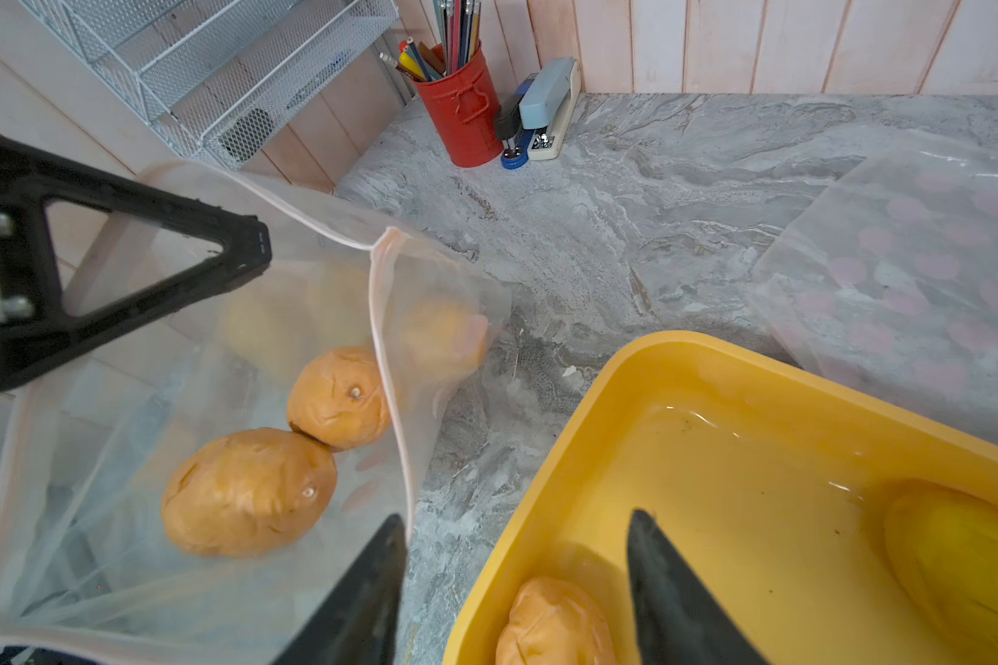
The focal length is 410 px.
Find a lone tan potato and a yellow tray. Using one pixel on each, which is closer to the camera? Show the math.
Lone tan potato: pixel (556, 627), depth ≈ 21.2 cm
Yellow tray: pixel (686, 350), depth ≈ 26.1 cm
Depths: 21.2 < 26.1
Closer to the camera: lone tan potato
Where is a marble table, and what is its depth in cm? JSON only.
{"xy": [654, 211], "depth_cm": 42.1}
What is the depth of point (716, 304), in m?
0.34
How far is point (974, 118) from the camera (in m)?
0.36
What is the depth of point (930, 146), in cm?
36.1
